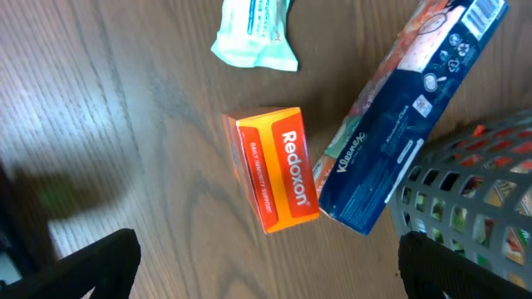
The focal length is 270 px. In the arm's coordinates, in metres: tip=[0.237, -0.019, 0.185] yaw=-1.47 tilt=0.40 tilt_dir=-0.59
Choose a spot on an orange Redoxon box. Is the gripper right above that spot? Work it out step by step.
Orange Redoxon box: at (264, 129)
Where the gripper would land: (218, 152)
Error right in the image ≈ 0.014 m
Error up in the image ≈ 0.036 m
Image right, in the arm's axes = (cos(yaw), sin(yaw)) = (cos(-1.47), sin(-1.47)) = (0.101, -0.995)
Image up, in the arm's axes = (-sin(yaw), cos(yaw)) = (0.995, 0.101)
Move = error right * image right + error up * image up = 0.014 * (0.101, -0.995) + 0.036 * (0.995, 0.101) = (0.037, -0.010) m
New position = tip + move = (0.237, -0.019) + (0.037, -0.010) = (0.274, -0.029) m
Length of the move = sqrt(0.037^2 + (-0.010)^2) = 0.038 m
Lined up (within 0.02 m)? 0.038 >= 0.02, so no
